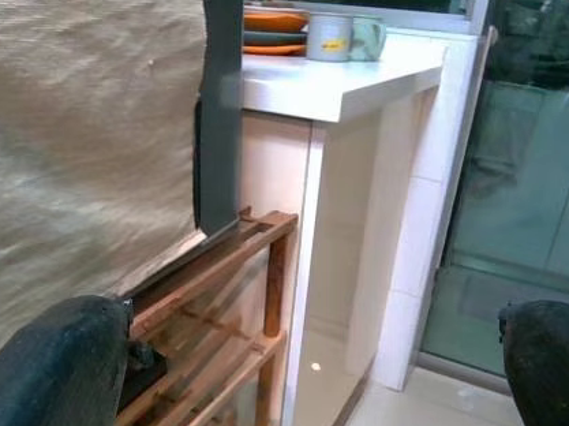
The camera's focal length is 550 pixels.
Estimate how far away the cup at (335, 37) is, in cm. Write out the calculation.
True size ≈ 7.3 cm
Opposite edges: (309, 35), (351, 39)
Apparent size = √((351 − 309)² + (39 − 35)²) = 42 px
Distance = focal length × true size / apparent size = 550 × 7.3 / 42 = 95.6 cm
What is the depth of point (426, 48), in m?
1.027
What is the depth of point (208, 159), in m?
0.521
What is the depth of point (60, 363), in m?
0.070
